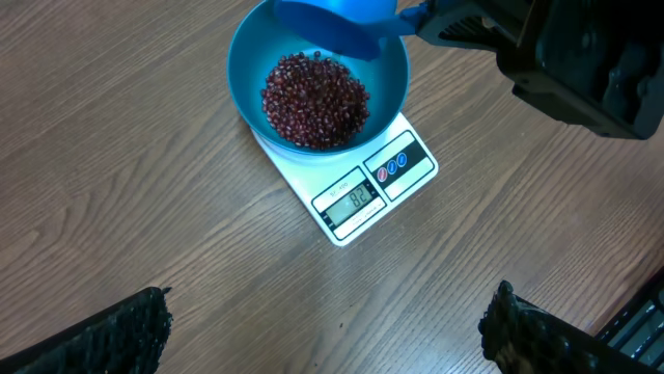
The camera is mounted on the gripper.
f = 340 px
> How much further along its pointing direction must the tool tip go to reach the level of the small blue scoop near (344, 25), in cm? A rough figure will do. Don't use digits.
Eighteen centimetres
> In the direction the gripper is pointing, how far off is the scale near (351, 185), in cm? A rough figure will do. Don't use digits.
Twenty-seven centimetres
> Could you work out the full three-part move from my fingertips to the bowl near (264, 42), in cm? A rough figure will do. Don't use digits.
Left by seven centimetres; up by five centimetres; forward by thirty centimetres
